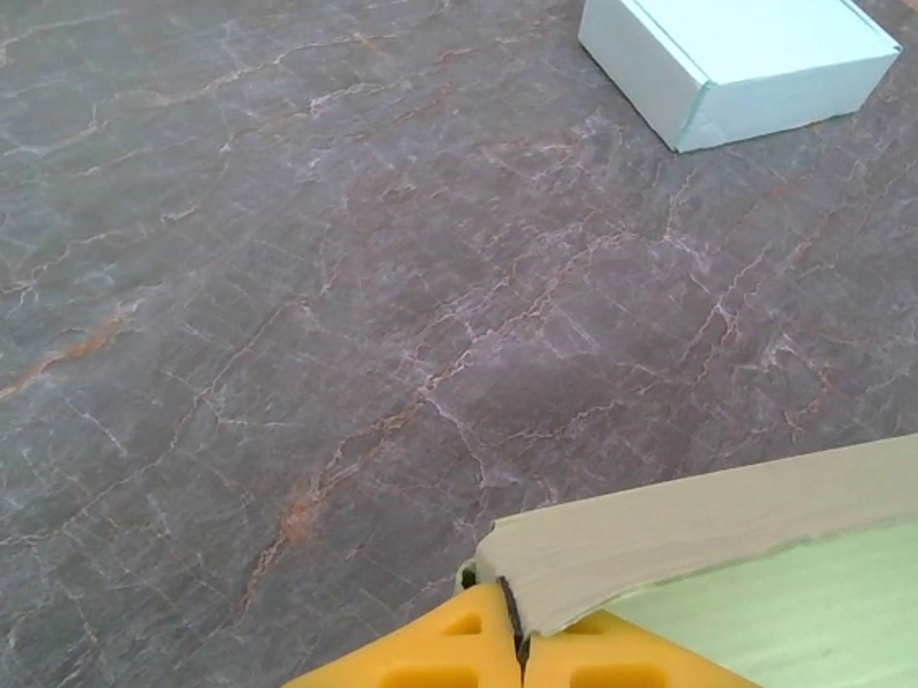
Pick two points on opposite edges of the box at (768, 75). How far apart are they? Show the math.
Actual span ~ 16.2 cm
Opposite edges: (609, 75), (883, 75)
Apparent span = 883 - 609 = 274 px
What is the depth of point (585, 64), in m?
0.37
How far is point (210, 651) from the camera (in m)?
0.18
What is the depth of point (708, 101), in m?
0.32
